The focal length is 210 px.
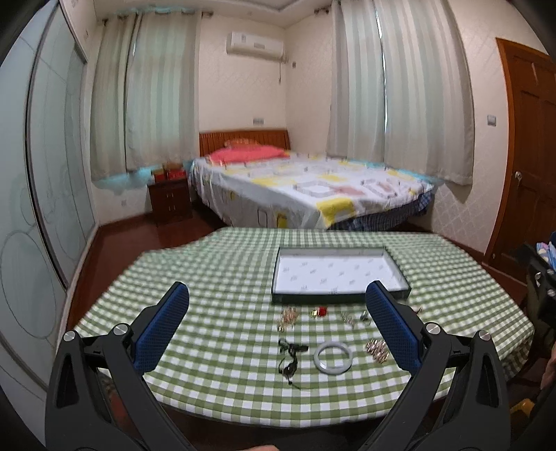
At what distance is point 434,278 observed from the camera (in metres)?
0.48

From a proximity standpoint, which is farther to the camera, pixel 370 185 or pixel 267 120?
pixel 267 120

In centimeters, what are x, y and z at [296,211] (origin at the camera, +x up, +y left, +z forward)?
(5.6, -8.3, 94.5)

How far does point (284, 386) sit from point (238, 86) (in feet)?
10.23

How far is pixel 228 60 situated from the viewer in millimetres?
2221

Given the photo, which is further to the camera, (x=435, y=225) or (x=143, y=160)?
(x=143, y=160)

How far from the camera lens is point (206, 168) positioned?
6.631 ft

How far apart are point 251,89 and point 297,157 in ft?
4.08

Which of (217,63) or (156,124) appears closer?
(156,124)

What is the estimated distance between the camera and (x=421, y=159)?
1516 mm

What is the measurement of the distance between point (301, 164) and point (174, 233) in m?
1.41

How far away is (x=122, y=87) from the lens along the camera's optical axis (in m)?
1.52

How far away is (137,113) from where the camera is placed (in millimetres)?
1763

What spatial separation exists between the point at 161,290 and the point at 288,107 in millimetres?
3185

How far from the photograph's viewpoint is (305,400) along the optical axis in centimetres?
24.0

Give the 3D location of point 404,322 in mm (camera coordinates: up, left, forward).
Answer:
(-43, -56, 75)

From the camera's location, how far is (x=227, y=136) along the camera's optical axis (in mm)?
2574

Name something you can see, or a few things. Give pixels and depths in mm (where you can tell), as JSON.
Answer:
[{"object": "pale bangle", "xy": [333, 357]}, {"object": "green checked table", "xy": [215, 278], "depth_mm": 542}, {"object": "sliding wardrobe", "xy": [42, 208]}, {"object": "pearl brooch", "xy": [377, 349], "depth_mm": 315}, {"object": "black cord pendant", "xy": [292, 352]}]
